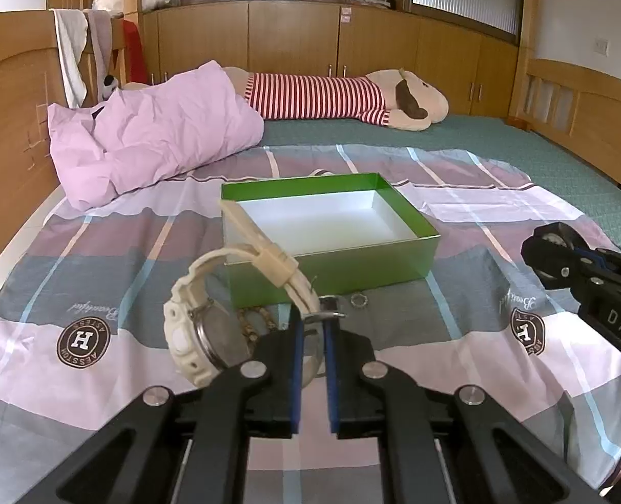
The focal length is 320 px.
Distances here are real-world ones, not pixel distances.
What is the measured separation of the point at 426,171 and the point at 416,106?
44.9 cm

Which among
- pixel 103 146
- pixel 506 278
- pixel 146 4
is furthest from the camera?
pixel 146 4

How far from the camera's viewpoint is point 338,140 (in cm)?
89.0

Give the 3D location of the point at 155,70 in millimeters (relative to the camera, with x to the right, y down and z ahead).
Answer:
(-653, -747, 1040)

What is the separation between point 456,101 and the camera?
53.17 inches

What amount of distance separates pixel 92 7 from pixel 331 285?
1.47m

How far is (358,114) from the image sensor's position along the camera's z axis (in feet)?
3.50

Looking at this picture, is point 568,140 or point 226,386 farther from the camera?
point 568,140

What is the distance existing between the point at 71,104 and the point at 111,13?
25.71 inches

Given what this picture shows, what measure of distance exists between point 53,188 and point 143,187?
24.0 centimetres

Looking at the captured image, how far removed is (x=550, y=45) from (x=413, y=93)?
0.99m

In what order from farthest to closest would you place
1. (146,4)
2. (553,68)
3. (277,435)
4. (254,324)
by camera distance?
(553,68)
(146,4)
(254,324)
(277,435)

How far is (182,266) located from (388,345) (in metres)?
0.30

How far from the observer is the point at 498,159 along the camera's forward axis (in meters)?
0.88

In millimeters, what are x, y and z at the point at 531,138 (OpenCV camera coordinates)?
(1068, -523, 1170)

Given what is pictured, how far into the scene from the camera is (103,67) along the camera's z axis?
66.7cm

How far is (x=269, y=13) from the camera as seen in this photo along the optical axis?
99.5 centimetres

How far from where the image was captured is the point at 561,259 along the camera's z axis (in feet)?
0.43

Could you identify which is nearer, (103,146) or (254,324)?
(254,324)

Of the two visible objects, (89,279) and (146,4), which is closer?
(89,279)

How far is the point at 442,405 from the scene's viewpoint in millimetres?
69

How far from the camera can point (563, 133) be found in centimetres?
108.6

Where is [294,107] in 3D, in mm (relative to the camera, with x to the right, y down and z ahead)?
(-58, -511, 1031)
